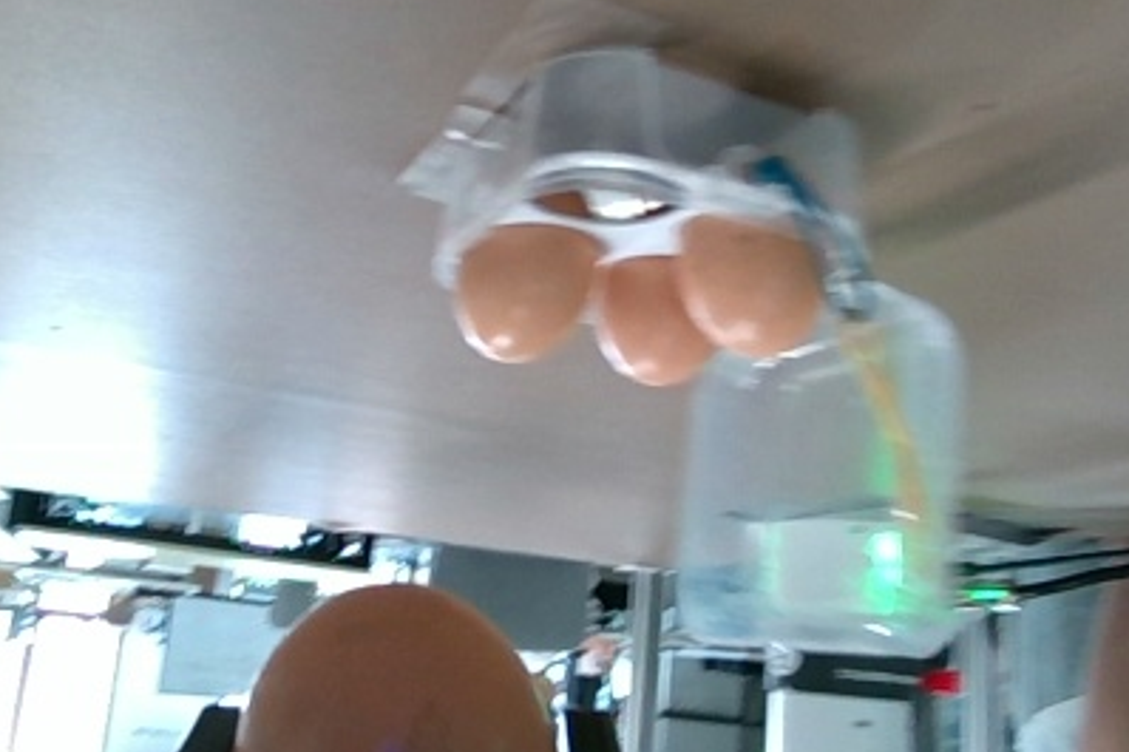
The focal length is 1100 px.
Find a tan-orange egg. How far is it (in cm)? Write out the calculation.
Location: (750, 285)
Opposite edges: (679, 286), (818, 286)
Size in pixels = 818 − 679 = 139 px
Physical size ≈ 3.6 cm
Distance = focal length × physical size ÷ size in pixels = 1100 × 3.6 ÷ 139 = 28.5 cm
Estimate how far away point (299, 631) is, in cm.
14.7
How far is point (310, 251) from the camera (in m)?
0.432
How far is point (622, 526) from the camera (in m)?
1.144
